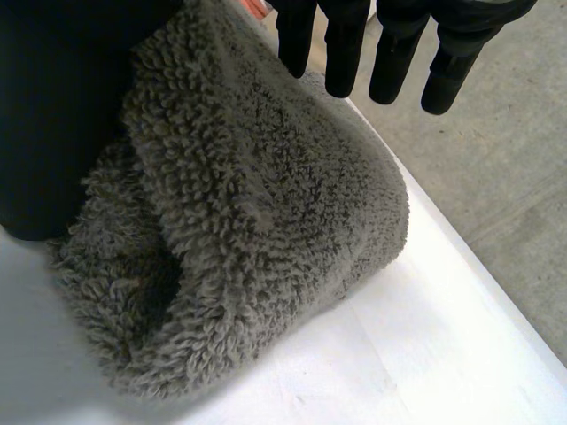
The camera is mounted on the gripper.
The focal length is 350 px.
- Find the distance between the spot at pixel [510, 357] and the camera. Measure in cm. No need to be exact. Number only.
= 33
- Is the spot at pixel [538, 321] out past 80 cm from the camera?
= no
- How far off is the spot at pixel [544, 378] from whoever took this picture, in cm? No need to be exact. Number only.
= 36
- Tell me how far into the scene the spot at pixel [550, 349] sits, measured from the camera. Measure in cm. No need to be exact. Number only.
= 54
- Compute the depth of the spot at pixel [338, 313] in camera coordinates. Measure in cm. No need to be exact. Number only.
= 17
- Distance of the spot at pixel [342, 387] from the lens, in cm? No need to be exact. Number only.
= 13
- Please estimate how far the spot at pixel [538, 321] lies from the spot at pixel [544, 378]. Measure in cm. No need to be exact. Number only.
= 24
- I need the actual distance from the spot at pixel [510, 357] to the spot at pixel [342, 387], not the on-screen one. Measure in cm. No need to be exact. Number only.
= 28
